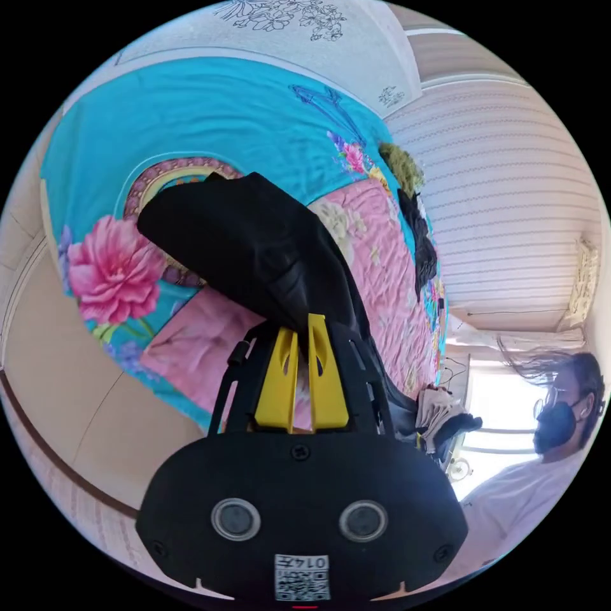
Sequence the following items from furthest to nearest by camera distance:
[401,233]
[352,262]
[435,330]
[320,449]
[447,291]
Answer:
[447,291], [435,330], [401,233], [352,262], [320,449]

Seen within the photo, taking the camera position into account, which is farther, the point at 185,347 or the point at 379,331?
the point at 379,331

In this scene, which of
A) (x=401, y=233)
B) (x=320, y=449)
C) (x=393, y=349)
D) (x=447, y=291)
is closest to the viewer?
(x=320, y=449)

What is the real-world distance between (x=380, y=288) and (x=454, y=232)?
2.059 m

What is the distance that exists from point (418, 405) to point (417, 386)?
0.529 ft

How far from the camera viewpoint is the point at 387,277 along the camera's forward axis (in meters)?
0.640

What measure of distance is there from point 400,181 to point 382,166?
0.899 feet

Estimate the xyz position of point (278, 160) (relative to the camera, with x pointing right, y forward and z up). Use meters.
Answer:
(-0.074, 0.332, 0.352)

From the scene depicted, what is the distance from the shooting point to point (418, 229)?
1.029 m

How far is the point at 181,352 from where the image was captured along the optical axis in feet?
0.684

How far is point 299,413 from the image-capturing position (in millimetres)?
328

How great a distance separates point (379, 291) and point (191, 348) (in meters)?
0.558

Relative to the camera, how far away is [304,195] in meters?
0.387

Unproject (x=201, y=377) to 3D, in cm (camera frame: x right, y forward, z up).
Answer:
(-15.9, 22.5, -9.8)

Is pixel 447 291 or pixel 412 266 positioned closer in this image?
pixel 412 266

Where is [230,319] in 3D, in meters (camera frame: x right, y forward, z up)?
(-0.118, 0.253, -0.013)

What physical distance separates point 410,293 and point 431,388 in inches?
29.86

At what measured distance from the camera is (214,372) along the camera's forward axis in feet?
0.772

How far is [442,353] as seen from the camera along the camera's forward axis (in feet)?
5.595

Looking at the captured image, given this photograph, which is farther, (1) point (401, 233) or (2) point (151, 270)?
(1) point (401, 233)

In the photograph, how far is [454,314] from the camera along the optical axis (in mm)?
2191

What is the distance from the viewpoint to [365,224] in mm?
568

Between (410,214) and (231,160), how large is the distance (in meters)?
1.079
